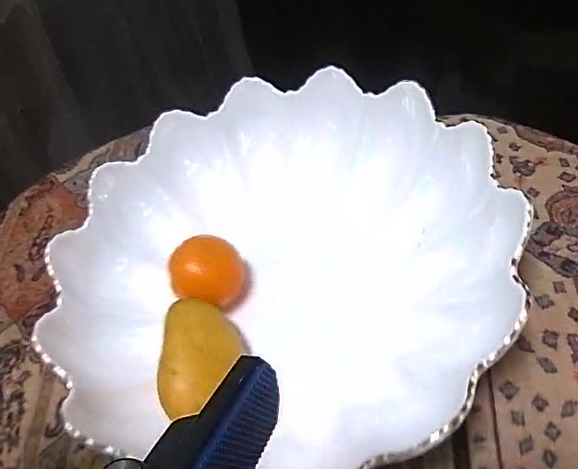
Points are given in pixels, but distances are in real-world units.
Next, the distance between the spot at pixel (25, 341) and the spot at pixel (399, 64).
The distance is about 16in.
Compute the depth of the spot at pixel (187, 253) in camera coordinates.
The spot at pixel (187, 253) sits about 13in away.
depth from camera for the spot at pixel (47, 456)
Depth: 12in.
